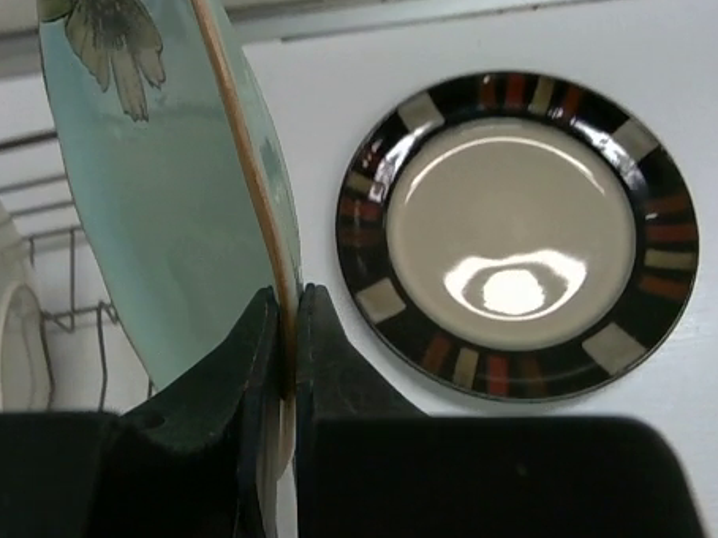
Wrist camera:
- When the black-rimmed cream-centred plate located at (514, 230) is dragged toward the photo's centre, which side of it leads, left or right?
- left
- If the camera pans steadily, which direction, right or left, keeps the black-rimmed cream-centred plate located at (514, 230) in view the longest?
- right
